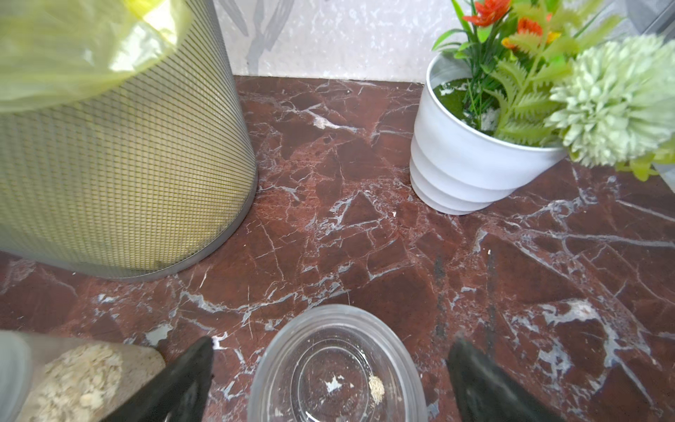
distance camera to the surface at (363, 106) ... 36.1 centimetres.
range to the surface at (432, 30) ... 36.4 centimetres.
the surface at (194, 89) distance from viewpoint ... 15.1 centimetres.
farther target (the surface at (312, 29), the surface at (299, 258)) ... The surface at (312, 29).
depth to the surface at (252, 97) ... 37.0 centimetres.
